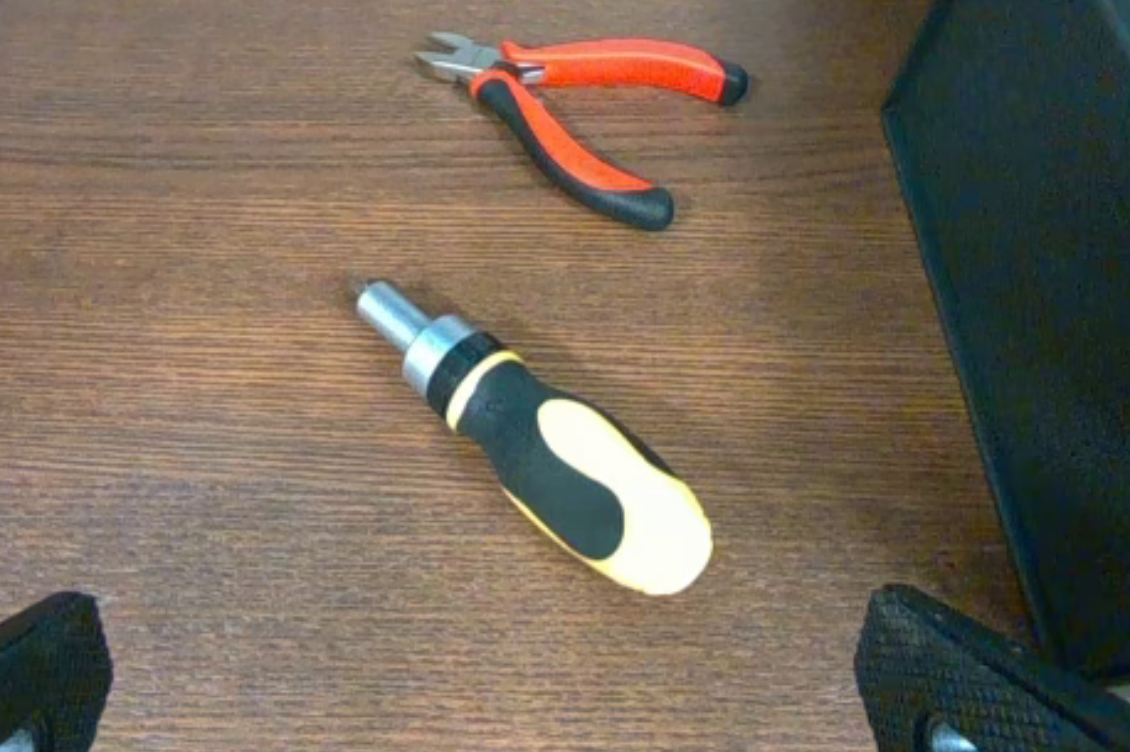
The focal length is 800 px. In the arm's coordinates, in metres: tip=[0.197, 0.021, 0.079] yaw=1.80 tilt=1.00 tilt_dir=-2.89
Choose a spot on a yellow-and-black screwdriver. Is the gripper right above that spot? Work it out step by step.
Yellow-and-black screwdriver: pixel (593, 486)
Spot straight below the gripper: (497, 725)
Offset right in the picture ≈ 0.021 m
Offset up in the picture ≈ 0.044 m
Picture right, in the arm's axes = (cos(yaw), sin(yaw)) = (cos(1.80), sin(1.80)) = (-0.227, 0.974)
Picture up, in the arm's axes = (-sin(yaw), cos(yaw)) = (-0.974, -0.227)
Move = offset right × picture right + offset up × picture up = 0.021 × (-0.227, 0.974) + 0.044 × (-0.974, -0.227) = (-0.048, 0.010) m
Goal = tip + move = (0.197, 0.021) + (-0.048, 0.010) = (0.149, 0.031) m
Length of the move = √((-0.048)² + 0.010²) = 0.049 m
Lined up (within 0.02 m)? 0.049 ≥ 0.02, so no
